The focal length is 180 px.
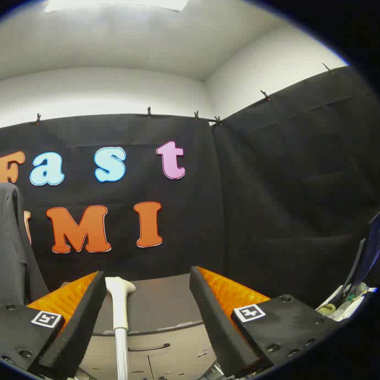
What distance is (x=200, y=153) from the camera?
1.40m

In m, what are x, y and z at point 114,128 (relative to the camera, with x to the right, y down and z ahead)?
(-0.516, -0.523, 1.143)

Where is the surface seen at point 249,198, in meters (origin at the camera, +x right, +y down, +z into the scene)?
(0.425, 0.058, 1.238)

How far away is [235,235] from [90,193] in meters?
1.08

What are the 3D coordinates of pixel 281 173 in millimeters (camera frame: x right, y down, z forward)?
(589, -121, 1030)

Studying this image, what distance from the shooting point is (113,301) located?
361 mm

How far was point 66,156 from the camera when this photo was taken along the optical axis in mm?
951

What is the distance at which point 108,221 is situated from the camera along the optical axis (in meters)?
1.00

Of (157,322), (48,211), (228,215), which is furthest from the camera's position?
(228,215)

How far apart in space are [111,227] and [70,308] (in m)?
1.04

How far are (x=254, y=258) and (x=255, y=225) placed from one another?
0.875 feet

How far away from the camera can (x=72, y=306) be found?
6.6 cm

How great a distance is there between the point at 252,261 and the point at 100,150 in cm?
137.6

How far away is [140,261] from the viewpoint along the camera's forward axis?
104.1 centimetres

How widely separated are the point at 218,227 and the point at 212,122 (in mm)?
1059

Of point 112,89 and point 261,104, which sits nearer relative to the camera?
point 261,104

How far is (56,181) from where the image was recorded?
2.933 feet

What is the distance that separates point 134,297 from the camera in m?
0.43

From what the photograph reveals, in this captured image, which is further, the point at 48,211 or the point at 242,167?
the point at 242,167

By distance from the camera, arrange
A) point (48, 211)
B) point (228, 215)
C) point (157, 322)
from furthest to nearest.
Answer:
point (228, 215), point (48, 211), point (157, 322)

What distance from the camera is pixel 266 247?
1.08 metres

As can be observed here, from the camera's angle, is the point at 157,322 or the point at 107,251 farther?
the point at 107,251

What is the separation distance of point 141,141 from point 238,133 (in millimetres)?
739
